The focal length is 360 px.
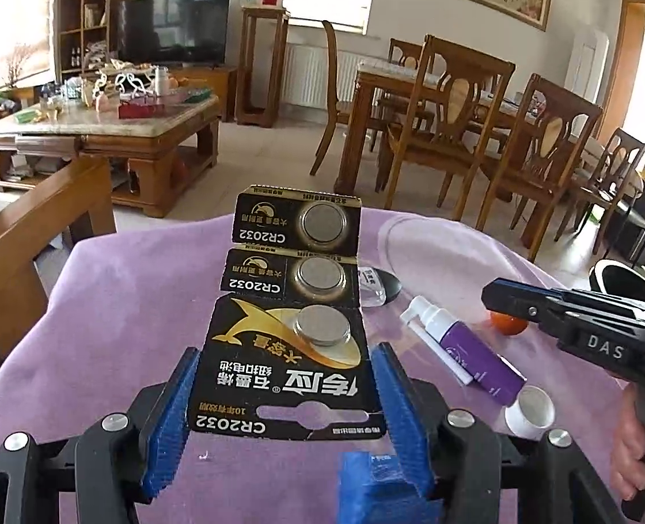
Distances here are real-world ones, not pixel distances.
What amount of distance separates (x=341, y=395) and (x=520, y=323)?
212mm

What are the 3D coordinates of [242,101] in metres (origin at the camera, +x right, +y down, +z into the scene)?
(-0.689, -1.442, 2.905)

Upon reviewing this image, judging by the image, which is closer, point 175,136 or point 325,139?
point 175,136

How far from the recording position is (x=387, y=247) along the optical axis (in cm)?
33.8

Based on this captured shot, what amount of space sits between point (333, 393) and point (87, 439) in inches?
2.99

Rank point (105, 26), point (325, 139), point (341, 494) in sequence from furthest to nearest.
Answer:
point (105, 26) → point (325, 139) → point (341, 494)

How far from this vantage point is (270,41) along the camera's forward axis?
271.4 centimetres

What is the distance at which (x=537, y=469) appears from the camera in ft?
0.197

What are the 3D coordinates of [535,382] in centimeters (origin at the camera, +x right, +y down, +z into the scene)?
(17.4, 9.5, 23.7)

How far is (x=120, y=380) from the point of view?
0.179 meters

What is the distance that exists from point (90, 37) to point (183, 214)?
294.7 centimetres

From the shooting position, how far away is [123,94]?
1.584 metres

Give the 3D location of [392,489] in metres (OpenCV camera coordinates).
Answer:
(0.032, 0.096, 0.128)

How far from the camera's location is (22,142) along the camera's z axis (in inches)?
51.93

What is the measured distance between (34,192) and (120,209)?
1035 mm

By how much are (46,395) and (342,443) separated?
178mm

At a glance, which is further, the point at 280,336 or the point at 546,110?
the point at 546,110

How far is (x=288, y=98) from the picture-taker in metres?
3.144

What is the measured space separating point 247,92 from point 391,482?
3.321 meters

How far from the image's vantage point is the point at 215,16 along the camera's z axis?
256.3cm

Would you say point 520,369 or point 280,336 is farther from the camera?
point 520,369

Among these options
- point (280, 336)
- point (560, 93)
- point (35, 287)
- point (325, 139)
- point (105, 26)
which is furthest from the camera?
point (105, 26)

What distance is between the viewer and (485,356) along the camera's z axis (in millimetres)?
224
